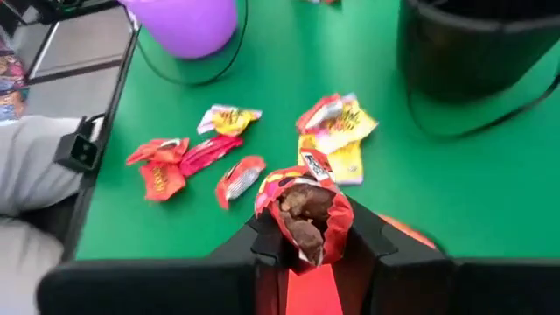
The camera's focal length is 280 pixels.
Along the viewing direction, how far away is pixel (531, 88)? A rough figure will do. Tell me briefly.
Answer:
Approximately 34cm.
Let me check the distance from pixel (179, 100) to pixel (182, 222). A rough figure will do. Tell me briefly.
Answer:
Straight line: 21cm.
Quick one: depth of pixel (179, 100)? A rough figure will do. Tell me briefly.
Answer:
47cm from the camera.
